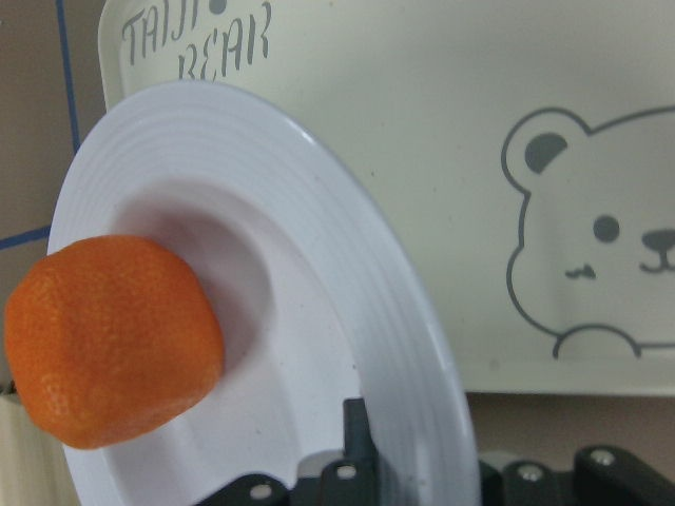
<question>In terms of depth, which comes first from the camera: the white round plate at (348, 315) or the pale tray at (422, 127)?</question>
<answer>Closer: the white round plate</answer>
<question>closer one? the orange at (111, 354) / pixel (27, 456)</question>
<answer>That's the orange at (111, 354).</answer>
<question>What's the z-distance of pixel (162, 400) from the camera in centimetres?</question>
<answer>Approximately 16.4 centimetres.</answer>
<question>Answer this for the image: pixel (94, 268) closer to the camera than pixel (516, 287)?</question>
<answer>yes</answer>
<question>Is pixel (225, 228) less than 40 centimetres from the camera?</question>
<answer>yes</answer>
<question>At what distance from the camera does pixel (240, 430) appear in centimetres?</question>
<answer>Its depth is about 19.4 centimetres.</answer>
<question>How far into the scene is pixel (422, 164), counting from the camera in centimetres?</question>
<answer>22.8 centimetres.</answer>
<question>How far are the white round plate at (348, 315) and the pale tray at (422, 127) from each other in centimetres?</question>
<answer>They're about 13.1 centimetres apart.</answer>
